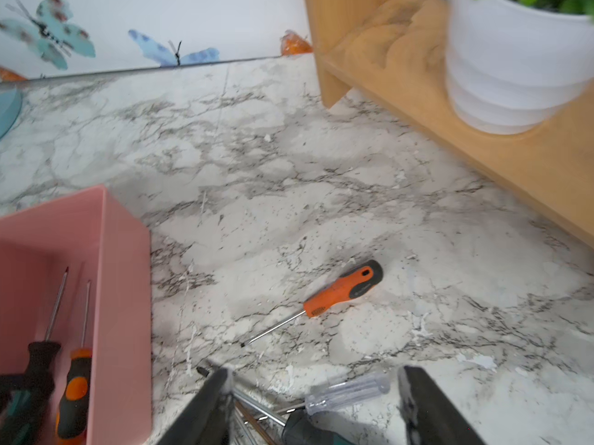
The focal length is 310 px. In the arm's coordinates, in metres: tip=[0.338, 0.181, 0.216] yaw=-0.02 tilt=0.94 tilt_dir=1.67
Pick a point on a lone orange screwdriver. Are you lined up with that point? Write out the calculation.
Lone orange screwdriver: at (339, 293)
Where the gripper would land if lowered straight down: (345, 384)
Error right in the picture ≈ 0.000 m
Error up in the picture ≈ 0.072 m
Picture right, in the arm's axes = (cos(yaw), sin(yaw)) = (cos(-0.02), sin(-0.02)) = (1.000, -0.020)
Picture up, in the arm's axes = (-sin(yaw), cos(yaw)) = (0.020, 1.000)
Move = error right · picture right + error up · picture up = 0.000 · (1.000, -0.020) + 0.072 · (0.020, 1.000) = (0.001, 0.072) m
New position = tip + move = (0.338, 0.181) + (0.001, 0.072) = (0.339, 0.253) m
Distance to move = √(0.001² + 0.072²) = 0.072 m
Lined up (within 0.02 m)? 0.072 ≥ 0.02, so no
